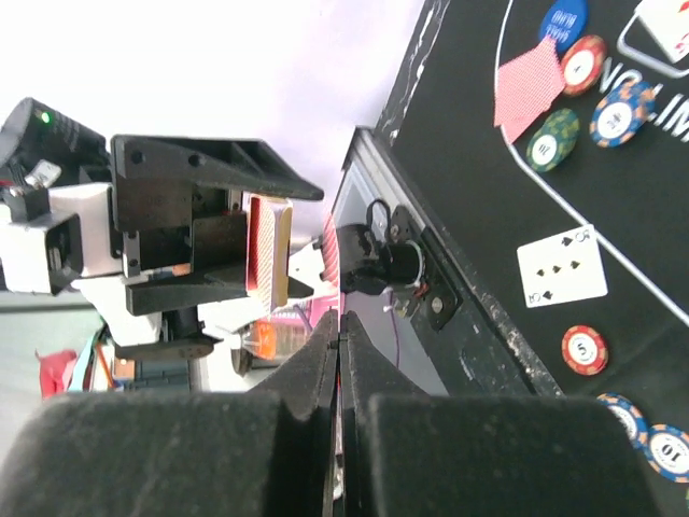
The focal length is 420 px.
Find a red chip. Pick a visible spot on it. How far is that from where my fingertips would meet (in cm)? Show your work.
Where the fingertips would meet: at (340, 319), depth ≈ 14.9 cm
Red chip: at (585, 350), depth ≈ 36.2 cm
Ahead = object depth − fingertip depth = 36.2 − 14.9 = 21.3 cm
Right of the fingertips ≈ 20.9 cm
Down from the fingertips ≈ 5.6 cm
Straight-line distance = √(ahead² + right² + down²) = √(21.3² + 20.9² + 5.6²) = 30.4 cm
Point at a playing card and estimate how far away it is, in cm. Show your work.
Pixel: (561, 266)
Opposite edges: (553, 235), (568, 302)
Apparent size = √((568 − 553)² + (302 − 235)²) = 69 px
Physical size ≈ 6.4 cm
Depth = focal length × physical size / apparent size = 420 × 6.4 / 69 = 39.0 cm
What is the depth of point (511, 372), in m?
0.460
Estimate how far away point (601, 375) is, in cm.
36.2
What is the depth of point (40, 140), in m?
0.281
